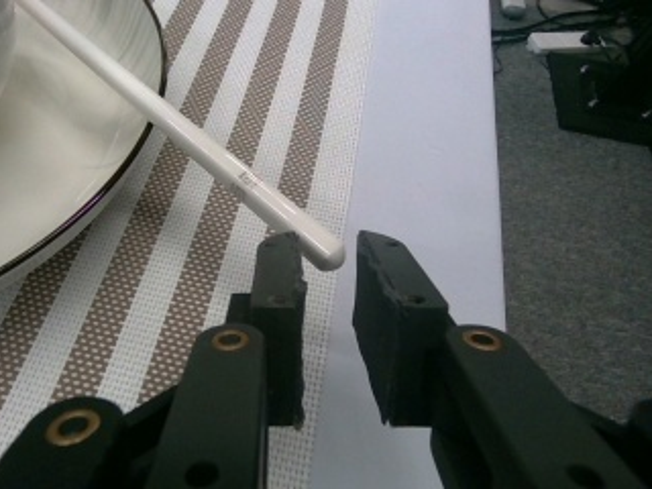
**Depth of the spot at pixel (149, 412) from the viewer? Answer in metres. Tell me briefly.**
Its depth is about 0.063 metres.

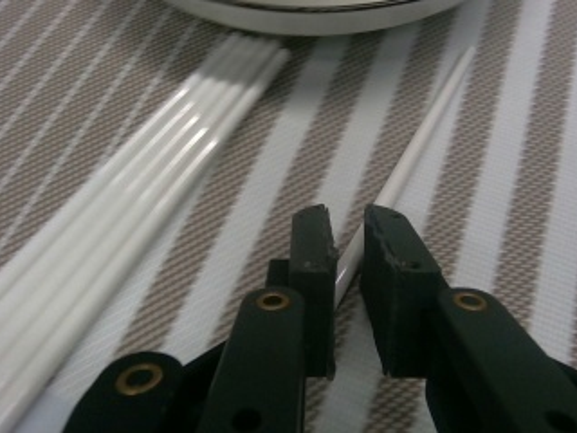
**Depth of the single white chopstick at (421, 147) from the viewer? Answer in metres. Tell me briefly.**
Its depth is about 0.126 metres.

